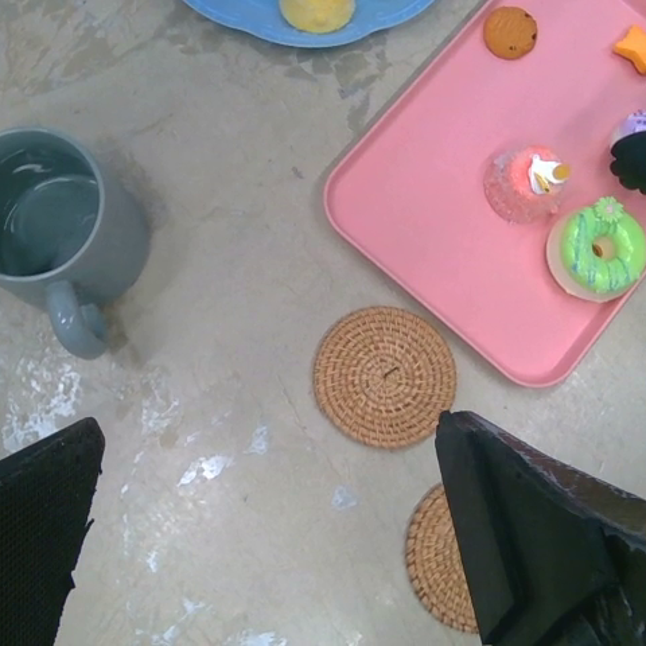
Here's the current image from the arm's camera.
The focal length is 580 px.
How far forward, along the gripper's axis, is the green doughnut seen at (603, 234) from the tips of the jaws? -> 23.8 cm
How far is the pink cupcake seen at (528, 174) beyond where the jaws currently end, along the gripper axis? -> 26.9 cm
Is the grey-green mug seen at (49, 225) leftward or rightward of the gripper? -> left
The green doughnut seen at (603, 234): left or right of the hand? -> right
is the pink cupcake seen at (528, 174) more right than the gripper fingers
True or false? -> true
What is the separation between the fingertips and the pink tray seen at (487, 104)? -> 37.7 cm
